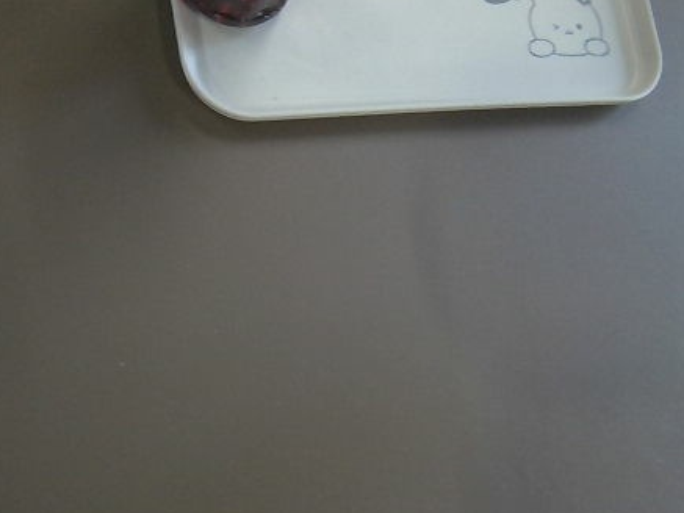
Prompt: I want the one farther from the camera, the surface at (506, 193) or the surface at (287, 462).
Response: surface at (506, 193)

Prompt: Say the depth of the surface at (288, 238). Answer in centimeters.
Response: 39.4

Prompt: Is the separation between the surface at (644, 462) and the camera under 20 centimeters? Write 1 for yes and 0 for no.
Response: 0

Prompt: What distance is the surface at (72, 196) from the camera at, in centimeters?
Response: 36.4

